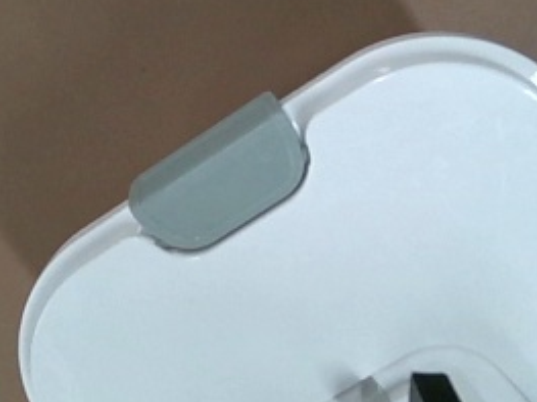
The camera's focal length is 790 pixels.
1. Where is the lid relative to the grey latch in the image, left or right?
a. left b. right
b
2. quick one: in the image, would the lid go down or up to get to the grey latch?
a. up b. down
a
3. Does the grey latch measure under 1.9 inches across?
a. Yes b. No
a
